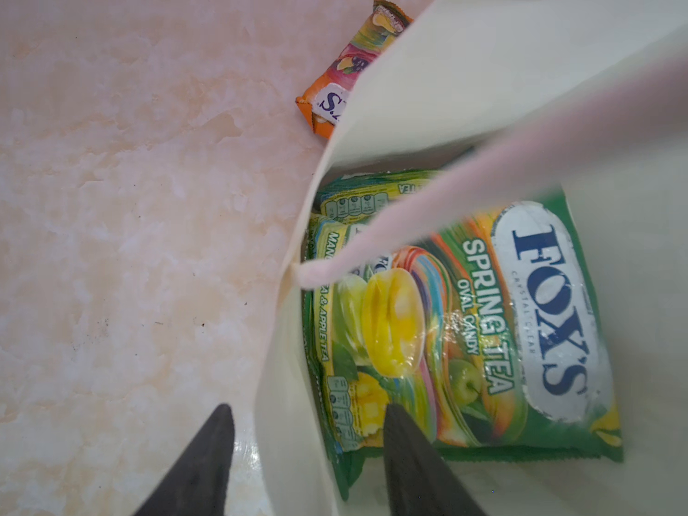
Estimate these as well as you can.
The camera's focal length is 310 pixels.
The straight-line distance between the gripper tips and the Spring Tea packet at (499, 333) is 107 mm.
